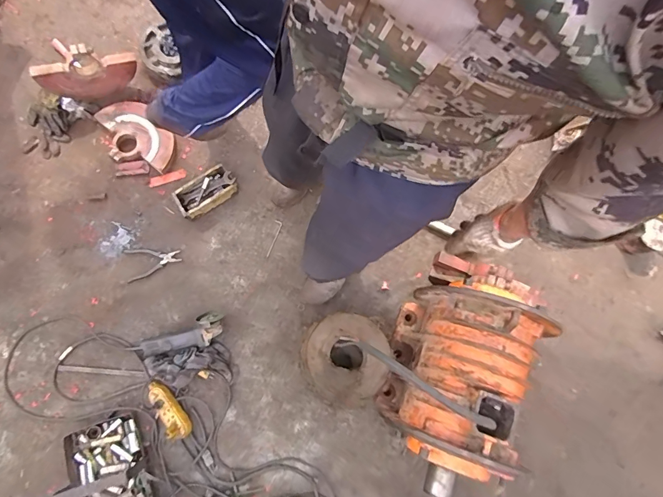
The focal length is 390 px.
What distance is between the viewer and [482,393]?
968mm

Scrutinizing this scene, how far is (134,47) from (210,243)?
76.4 cm

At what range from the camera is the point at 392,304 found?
1352mm

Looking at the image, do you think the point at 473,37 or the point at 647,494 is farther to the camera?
the point at 647,494

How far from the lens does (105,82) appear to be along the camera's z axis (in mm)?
1275

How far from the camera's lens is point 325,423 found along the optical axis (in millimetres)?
1234

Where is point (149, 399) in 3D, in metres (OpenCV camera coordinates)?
(-0.555, 0.457, 1.130)

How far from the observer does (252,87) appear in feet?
3.38

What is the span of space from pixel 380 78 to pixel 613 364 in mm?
1525

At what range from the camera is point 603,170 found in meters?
0.31

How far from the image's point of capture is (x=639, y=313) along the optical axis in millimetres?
1428

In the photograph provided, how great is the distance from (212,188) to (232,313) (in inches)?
16.86

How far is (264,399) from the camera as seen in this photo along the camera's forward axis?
4.001ft

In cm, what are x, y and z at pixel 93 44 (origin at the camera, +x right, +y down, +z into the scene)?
(-84.1, -71.9, 129.6)

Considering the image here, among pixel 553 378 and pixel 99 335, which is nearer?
pixel 99 335

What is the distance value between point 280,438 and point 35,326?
856 mm

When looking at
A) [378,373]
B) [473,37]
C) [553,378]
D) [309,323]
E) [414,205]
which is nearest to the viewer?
[473,37]

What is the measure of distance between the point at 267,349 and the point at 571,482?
102.3 cm

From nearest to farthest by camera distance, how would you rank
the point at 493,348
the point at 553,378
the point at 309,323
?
the point at 493,348 < the point at 309,323 < the point at 553,378

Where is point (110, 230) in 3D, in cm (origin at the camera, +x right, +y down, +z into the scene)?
(-76.3, -6.3, 127.4)

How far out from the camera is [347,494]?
1185 millimetres

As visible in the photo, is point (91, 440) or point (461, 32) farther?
point (91, 440)

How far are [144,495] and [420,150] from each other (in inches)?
47.50
